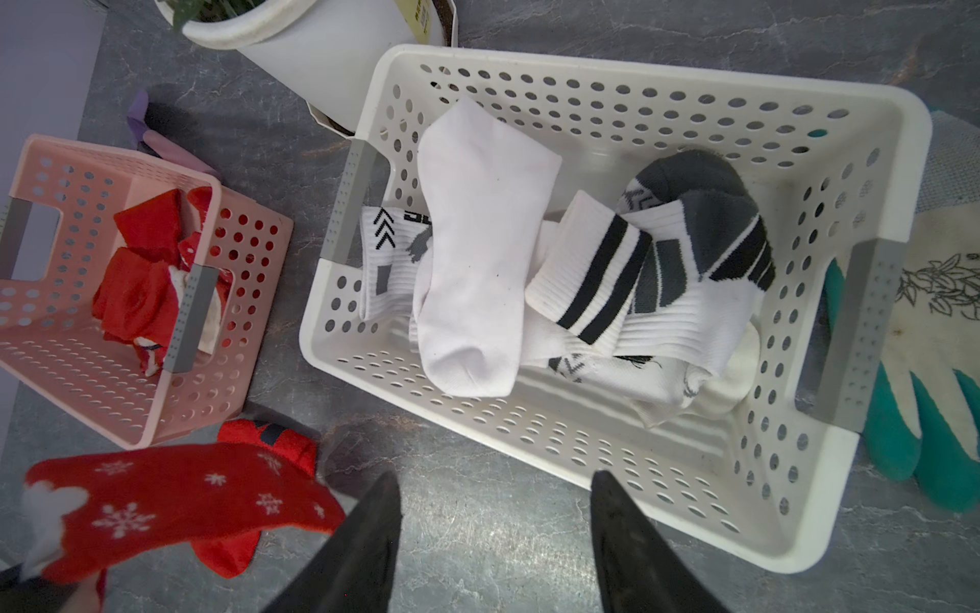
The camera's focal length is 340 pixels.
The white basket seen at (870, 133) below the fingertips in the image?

No.

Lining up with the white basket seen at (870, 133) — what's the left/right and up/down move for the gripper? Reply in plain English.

18.2 cm to the right and 8.0 cm up in the gripper frame.

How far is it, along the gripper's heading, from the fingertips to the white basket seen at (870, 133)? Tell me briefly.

The white basket seen at (870, 133) is 12.0 cm ahead.

